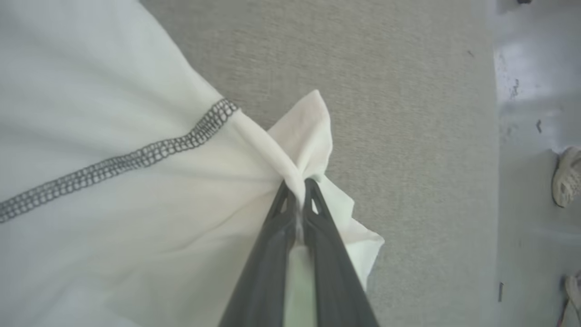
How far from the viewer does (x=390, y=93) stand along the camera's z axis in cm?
19.7

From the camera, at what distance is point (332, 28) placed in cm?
18.0

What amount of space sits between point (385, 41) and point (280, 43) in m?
0.10

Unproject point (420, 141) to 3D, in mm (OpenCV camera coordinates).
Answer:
(119, -19, 205)

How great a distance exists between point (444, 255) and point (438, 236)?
0.02 meters

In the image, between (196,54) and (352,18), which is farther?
(352,18)

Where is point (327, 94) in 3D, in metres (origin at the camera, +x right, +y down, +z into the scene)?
(0.028, -0.052, 0.172)

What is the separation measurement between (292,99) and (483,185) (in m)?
0.22

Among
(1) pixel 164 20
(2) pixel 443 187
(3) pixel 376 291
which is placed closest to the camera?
(1) pixel 164 20

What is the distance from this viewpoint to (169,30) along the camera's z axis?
134mm

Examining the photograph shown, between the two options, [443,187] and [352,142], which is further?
[443,187]

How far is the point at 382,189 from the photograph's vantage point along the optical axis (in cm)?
18.4

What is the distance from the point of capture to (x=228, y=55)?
0.15 meters

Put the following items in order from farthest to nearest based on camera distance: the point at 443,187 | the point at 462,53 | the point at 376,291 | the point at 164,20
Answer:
the point at 462,53 → the point at 443,187 → the point at 376,291 → the point at 164,20

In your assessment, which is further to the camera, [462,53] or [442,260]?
[462,53]

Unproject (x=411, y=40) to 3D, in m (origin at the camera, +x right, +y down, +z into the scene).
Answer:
(0.118, -0.119, 0.216)

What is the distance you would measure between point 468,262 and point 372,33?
23.2cm

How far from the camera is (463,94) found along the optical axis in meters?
0.24

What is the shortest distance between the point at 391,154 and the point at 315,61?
0.324 feet

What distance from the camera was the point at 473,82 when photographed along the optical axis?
245 millimetres

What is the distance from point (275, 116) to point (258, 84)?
0.03 metres

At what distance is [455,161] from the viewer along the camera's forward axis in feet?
0.72

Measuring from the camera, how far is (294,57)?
16.4cm
